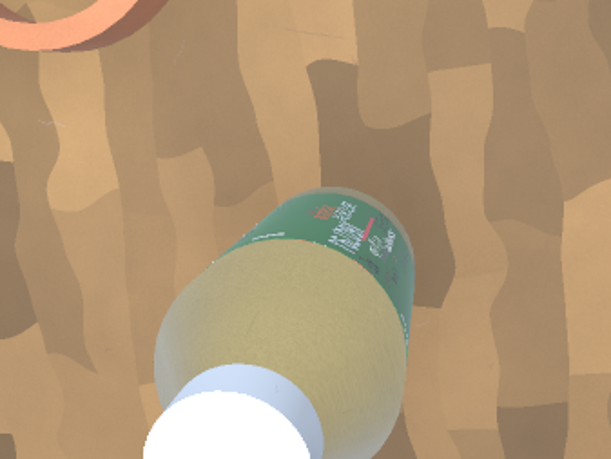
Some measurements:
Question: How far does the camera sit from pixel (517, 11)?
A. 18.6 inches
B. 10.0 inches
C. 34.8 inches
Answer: B. 10.0 inches

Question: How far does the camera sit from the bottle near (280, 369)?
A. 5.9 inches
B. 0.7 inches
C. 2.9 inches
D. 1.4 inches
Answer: A. 5.9 inches

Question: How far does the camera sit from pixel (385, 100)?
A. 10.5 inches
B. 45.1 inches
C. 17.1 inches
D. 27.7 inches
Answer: A. 10.5 inches

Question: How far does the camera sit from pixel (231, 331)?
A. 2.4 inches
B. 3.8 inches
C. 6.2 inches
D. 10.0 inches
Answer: C. 6.2 inches

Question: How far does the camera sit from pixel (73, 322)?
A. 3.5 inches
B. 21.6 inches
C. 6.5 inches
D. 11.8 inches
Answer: D. 11.8 inches

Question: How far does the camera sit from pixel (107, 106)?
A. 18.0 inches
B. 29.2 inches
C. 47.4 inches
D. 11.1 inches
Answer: D. 11.1 inches

